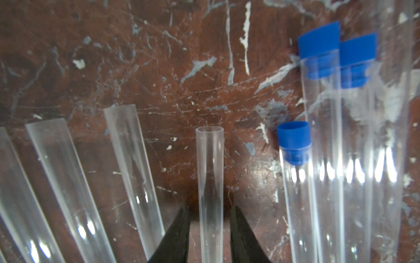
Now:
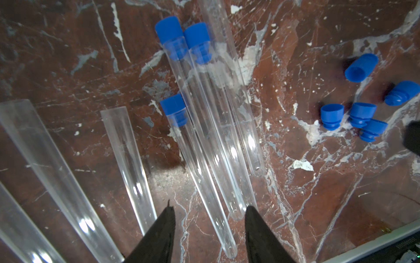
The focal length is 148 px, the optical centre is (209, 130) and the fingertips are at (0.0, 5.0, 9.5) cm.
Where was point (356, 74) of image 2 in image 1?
out of view
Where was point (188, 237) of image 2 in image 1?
out of view
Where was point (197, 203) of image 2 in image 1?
[279, 257]
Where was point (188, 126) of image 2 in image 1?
[305, 168]
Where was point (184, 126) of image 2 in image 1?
[300, 167]
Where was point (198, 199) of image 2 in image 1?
[282, 253]
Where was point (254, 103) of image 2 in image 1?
[396, 148]
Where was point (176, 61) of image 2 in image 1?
[315, 81]
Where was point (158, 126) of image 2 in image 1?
[259, 156]
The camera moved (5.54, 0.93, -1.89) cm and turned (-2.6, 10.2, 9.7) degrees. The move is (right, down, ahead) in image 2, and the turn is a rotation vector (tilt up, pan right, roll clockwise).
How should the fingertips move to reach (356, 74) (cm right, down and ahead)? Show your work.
Match in image 1: out of view, so can't triangulate
Depth by eye ≈ 12.8 cm
Right of the camera ≈ 12.8 cm
Down from the camera ≈ -4.6 cm
Offset = (right, down, depth) - fingertips = (12.8, -4.6, 12.8) - (0.0, 5.0, 9.5) = (12.8, -9.6, 3.3) cm
Between the fingers? no
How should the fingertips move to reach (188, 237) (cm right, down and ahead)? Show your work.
Match in image 1: out of view, so can't triangulate
Depth by eye ≈ 14.6 cm
Right of the camera ≈ -2.0 cm
Down from the camera ≈ 9.9 cm
Offset = (right, down, depth) - fingertips = (-2.0, 9.9, 14.6) - (0.0, 5.0, 9.5) = (-2.0, 4.9, 5.1) cm
Between the fingers? no
